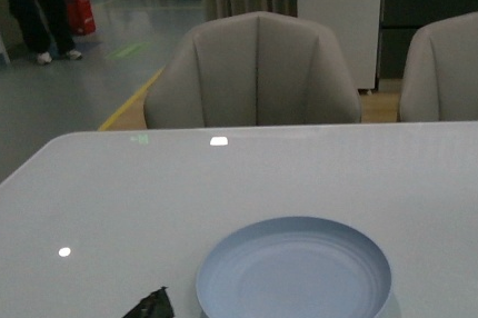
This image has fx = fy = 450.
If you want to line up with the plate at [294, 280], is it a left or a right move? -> That's left.
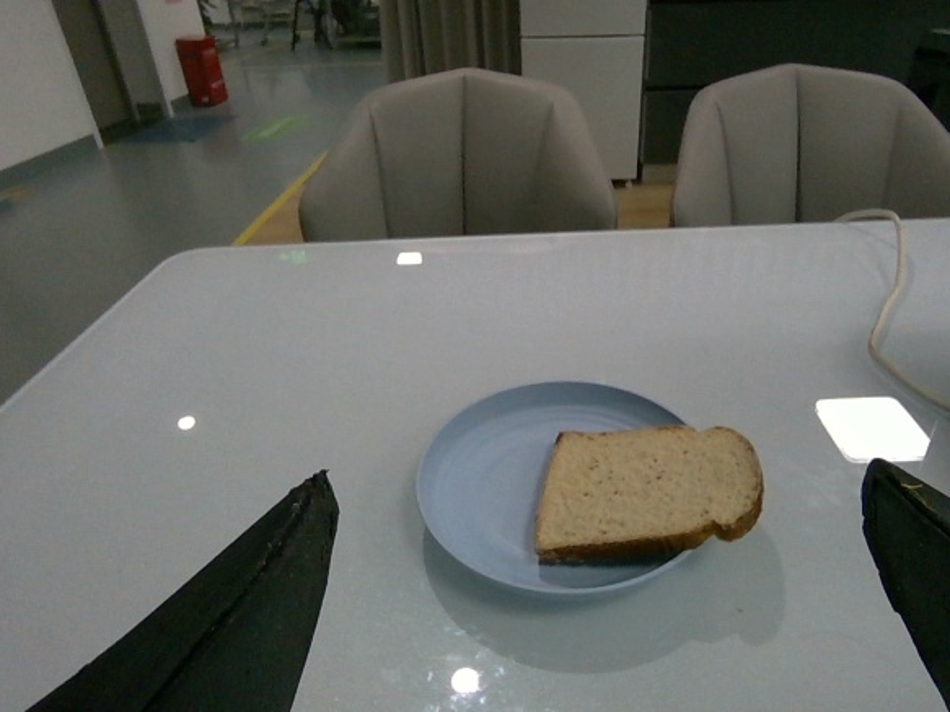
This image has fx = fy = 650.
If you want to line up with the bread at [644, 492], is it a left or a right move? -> That's right.
